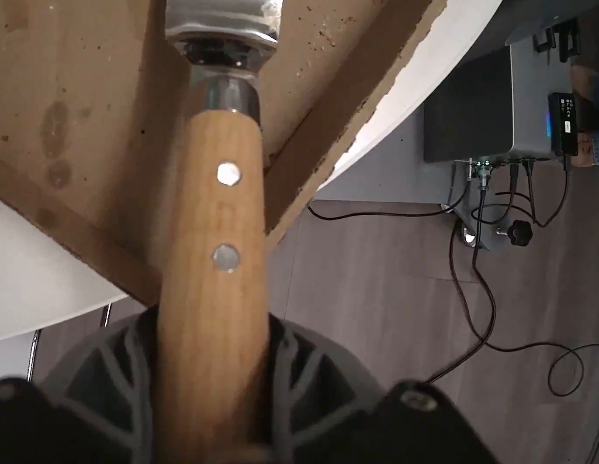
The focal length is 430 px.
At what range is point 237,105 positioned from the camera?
132 mm

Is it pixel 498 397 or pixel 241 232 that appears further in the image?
pixel 498 397

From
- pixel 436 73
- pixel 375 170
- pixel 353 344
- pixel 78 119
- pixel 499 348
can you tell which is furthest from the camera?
pixel 499 348

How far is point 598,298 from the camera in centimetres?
129.4

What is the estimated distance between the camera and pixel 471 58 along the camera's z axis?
0.672 meters

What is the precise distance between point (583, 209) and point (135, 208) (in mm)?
1411

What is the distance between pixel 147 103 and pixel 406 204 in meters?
0.946

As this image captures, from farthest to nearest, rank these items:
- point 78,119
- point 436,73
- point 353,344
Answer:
point 353,344, point 436,73, point 78,119

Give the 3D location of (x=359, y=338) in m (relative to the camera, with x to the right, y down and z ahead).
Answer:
(0.145, 0.252, 1.045)

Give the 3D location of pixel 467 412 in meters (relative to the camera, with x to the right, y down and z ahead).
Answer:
(0.451, 0.477, 1.166)

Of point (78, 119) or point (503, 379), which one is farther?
point (503, 379)

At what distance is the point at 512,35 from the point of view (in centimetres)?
56.8

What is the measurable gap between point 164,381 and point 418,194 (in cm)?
92.4

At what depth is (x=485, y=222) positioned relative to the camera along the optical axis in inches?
38.04

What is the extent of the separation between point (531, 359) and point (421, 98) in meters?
1.246

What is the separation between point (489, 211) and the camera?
1.010 meters

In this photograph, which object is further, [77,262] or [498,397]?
[498,397]

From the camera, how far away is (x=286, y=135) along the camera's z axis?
0.182 meters

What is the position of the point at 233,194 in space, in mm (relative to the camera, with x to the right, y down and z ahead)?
(-17, -10, 118)

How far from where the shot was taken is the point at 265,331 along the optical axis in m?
0.110

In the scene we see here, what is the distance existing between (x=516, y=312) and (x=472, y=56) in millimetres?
778

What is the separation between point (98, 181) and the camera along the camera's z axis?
0.158 metres

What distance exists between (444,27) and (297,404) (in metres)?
0.194
